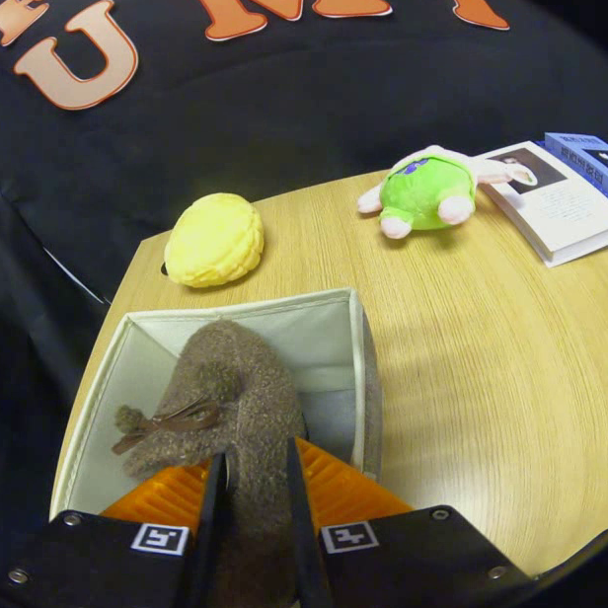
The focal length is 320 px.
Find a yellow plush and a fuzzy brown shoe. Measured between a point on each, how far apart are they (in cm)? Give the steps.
Yellow plush: at (213, 240), depth ≈ 41.8 cm
Fuzzy brown shoe: at (228, 406), depth ≈ 14.7 cm
Offset across the image ≈ 16.5 cm
Depth offset = 41.8 - 14.7 = 27.1 cm
Total distance = sqrt(offset across the image^2 + depth offset^2) = sqrt(16.5^2 + 27.1^2) = 31.7 cm
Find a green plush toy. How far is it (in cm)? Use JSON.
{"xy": [430, 193], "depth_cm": 31.4}
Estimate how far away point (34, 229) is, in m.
0.715
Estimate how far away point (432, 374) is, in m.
0.279
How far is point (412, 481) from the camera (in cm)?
22.0
